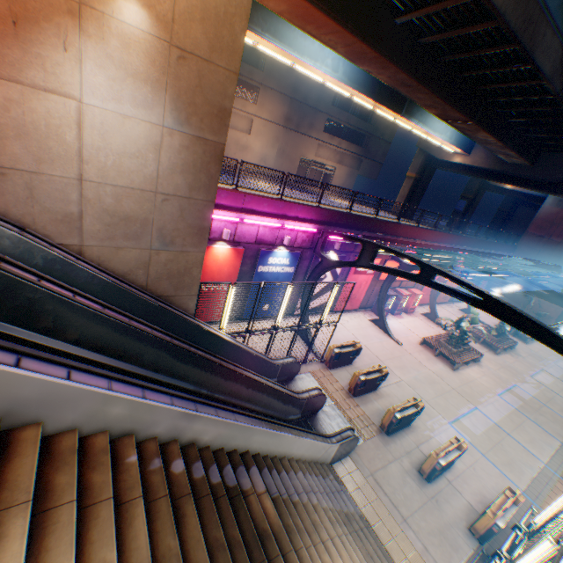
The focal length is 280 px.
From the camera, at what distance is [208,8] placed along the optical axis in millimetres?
5719

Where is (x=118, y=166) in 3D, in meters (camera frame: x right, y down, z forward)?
(-3.64, -2.56, 6.28)

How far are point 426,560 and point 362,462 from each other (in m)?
2.93

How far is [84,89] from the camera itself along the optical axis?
5.41 m

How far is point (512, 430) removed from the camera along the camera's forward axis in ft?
47.6

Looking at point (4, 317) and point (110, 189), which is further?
point (110, 189)

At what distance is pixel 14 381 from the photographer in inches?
123

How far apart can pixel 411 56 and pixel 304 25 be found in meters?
5.05

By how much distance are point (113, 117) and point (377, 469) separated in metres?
13.3

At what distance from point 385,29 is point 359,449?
16769 mm

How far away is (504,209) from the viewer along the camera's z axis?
4784cm

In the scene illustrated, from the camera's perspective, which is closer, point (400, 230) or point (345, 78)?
point (345, 78)

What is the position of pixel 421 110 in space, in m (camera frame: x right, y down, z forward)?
(10.69, -13.03, 21.44)

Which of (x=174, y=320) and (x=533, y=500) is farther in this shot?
(x=533, y=500)

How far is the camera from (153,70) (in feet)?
18.9

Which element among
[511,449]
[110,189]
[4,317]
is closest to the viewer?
[4,317]

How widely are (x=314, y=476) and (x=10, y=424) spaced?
24.9ft

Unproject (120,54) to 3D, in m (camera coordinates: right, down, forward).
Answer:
(-3.09, -4.36, 5.42)

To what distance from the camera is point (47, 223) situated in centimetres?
614

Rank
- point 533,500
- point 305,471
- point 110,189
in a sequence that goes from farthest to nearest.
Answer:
point 533,500 → point 305,471 → point 110,189

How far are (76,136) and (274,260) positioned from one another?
1042 centimetres

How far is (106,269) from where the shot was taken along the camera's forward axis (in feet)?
23.7

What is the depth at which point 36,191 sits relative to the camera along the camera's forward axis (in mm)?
5793
